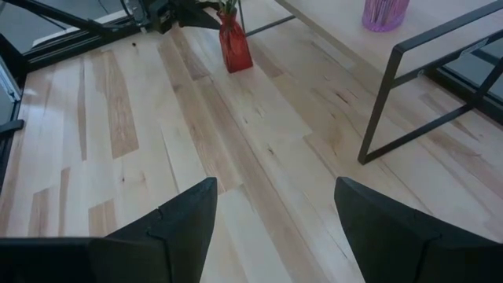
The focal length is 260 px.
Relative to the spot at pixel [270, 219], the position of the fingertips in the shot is higher.
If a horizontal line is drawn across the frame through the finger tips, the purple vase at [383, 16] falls above it.
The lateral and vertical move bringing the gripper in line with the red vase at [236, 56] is 4.1cm to the left and 4.0cm up.
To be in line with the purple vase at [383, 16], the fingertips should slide 13.0cm to the right.
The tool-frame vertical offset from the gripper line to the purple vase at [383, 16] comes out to 8.7cm up.
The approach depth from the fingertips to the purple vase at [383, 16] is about 20.8cm.
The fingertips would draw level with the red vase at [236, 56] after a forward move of 41.7cm.
